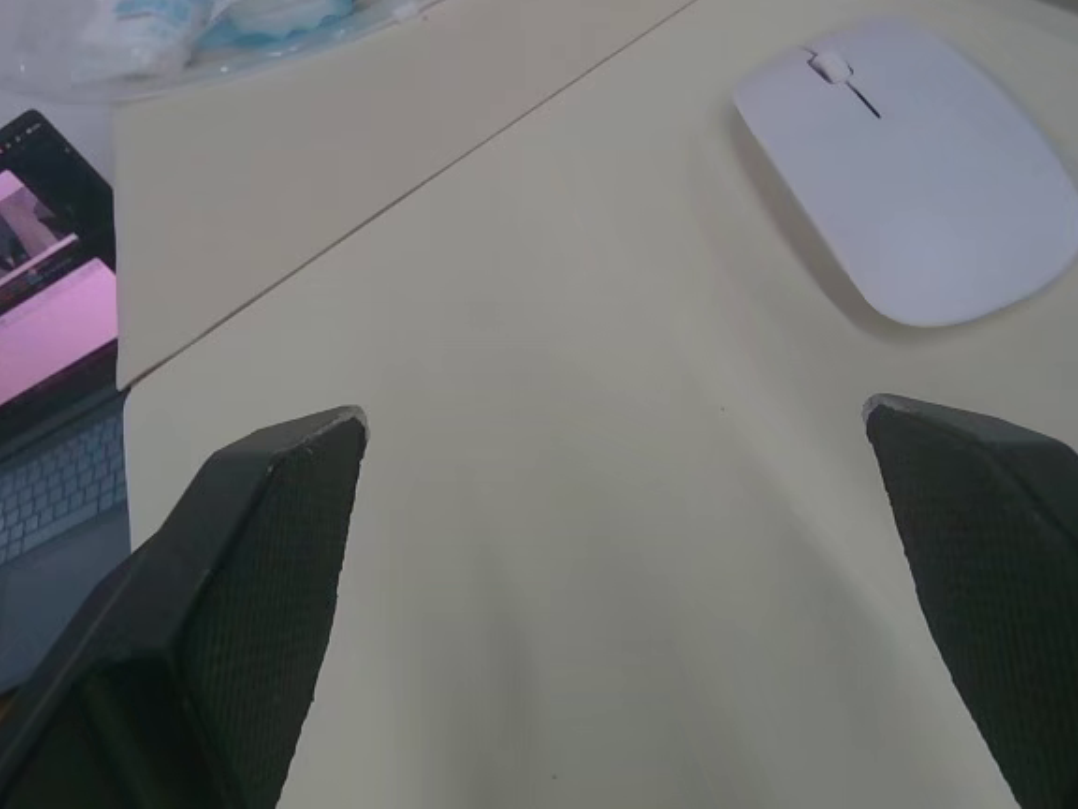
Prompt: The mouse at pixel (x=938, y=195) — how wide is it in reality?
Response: Roughly 61 millimetres.

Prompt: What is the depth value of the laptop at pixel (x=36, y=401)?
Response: It's 680 millimetres away.

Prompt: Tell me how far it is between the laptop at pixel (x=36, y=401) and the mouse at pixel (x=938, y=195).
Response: Around 766 millimetres.

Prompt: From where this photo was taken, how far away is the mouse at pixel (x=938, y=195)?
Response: About 191 millimetres.

